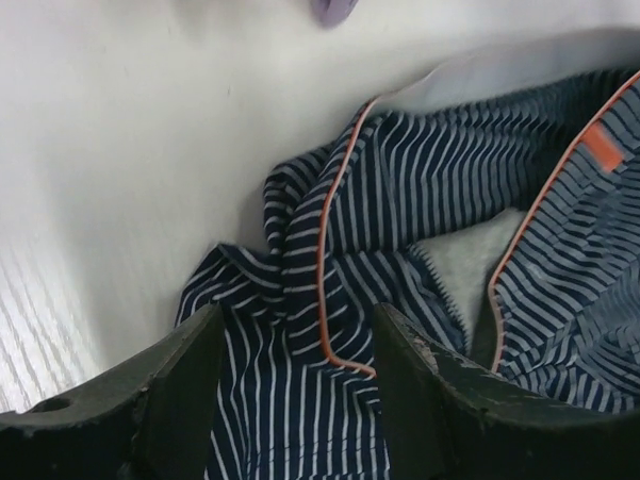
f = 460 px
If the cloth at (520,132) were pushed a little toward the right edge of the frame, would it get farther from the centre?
yes

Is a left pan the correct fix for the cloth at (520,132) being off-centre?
no

